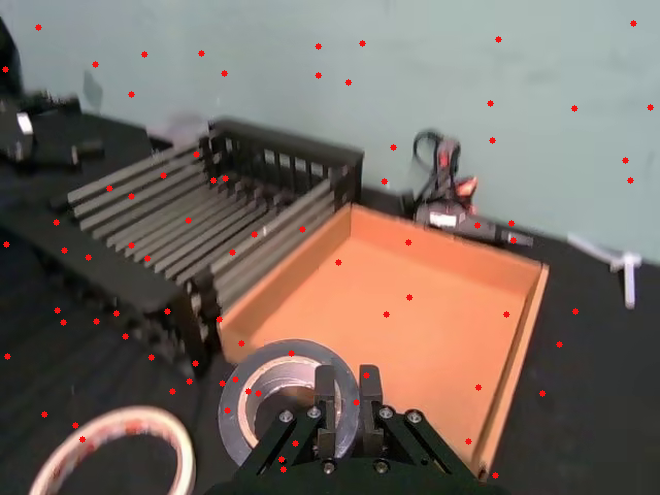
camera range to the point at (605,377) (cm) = 31
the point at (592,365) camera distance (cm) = 32
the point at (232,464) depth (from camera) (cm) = 26
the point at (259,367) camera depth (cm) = 19
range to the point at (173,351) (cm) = 31
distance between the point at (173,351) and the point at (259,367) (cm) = 16
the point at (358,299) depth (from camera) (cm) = 37
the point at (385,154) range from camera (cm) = 51
